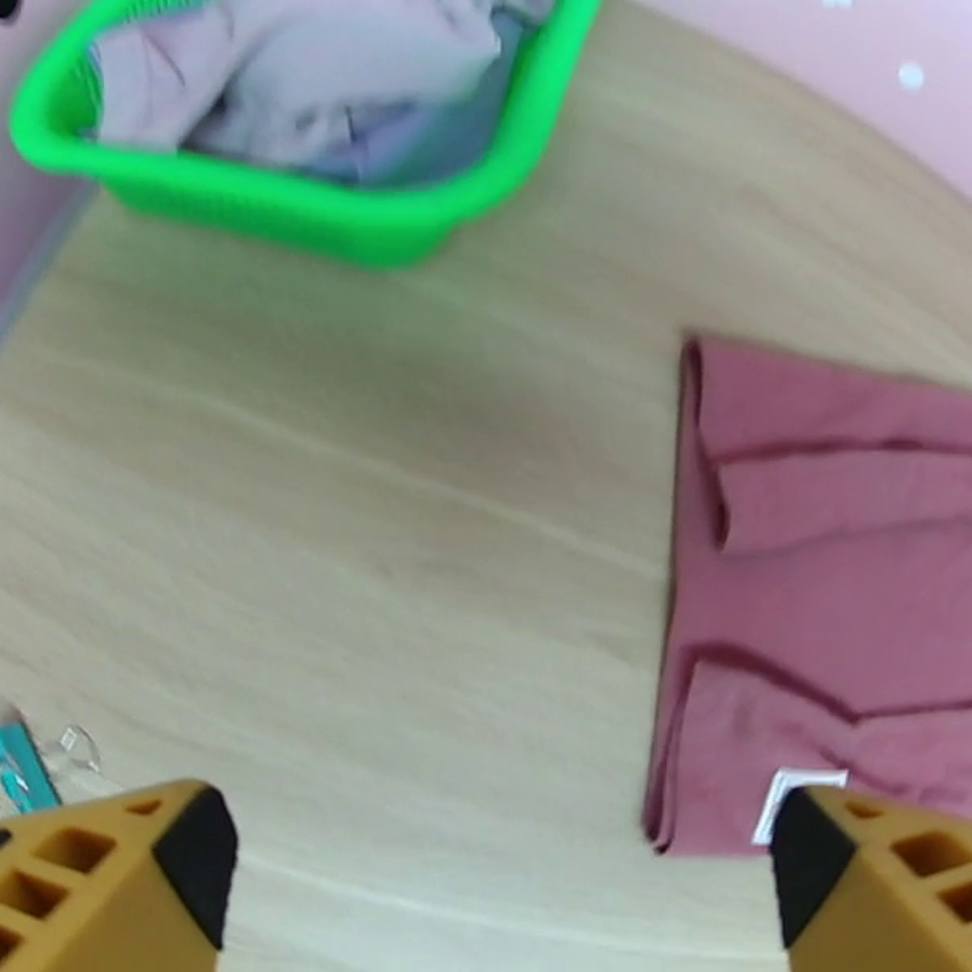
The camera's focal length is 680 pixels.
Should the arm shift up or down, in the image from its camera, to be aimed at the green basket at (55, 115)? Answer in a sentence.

Go up to aim at the green basket.

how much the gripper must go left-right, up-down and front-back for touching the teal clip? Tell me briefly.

Approximately 21.4 cm left, 12.4 cm down and 8.1 cm forward.

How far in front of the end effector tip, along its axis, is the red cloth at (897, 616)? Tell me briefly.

19.5 cm or so.

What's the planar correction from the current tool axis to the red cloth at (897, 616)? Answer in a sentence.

In the end effector's frame, pointing the fingers straight at the red cloth at (897, 616) calls for a shift of 22.0 cm right and 12.0 cm down.

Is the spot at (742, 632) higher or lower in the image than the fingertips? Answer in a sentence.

In the image, the spot at (742, 632) appears higher than the fingertips.

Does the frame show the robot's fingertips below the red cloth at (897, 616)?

Yes.

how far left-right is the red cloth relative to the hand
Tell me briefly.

Around 22.0 cm right.

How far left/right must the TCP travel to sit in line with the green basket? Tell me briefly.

About 21.2 cm left, I think.

